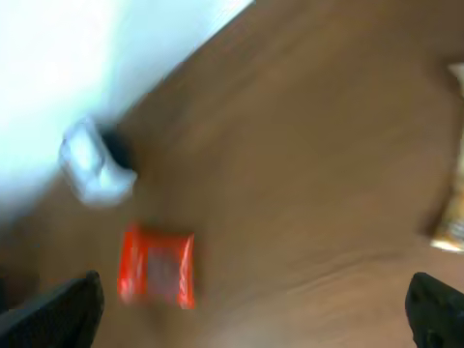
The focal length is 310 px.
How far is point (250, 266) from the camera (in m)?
0.46
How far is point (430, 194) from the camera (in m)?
0.36
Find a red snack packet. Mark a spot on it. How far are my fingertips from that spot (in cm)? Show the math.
Where the fingertips would meet: at (252, 288), depth ≈ 9.5 cm
Red snack packet: at (156, 270), depth ≈ 55.0 cm
Ahead = object depth - fingertip depth = 55.0 - 9.5 = 45.5 cm
Right of the fingertips ≈ -17.1 cm
Down from the fingertips ≈ 13.6 cm
Distance = √(ahead² + right² + down²) = √(45.5² + (-17.1)² + 13.6²) = 50.5 cm
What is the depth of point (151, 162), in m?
0.57
